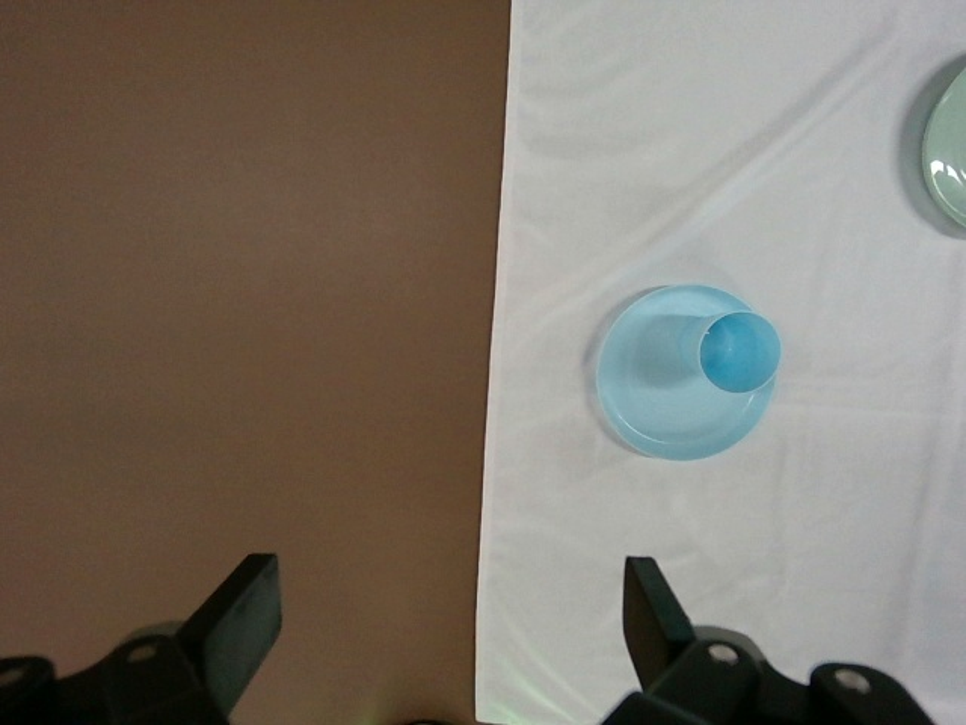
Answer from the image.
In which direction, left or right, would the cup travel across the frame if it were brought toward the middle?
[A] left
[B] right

A

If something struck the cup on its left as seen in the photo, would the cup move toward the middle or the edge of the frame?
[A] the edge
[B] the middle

A

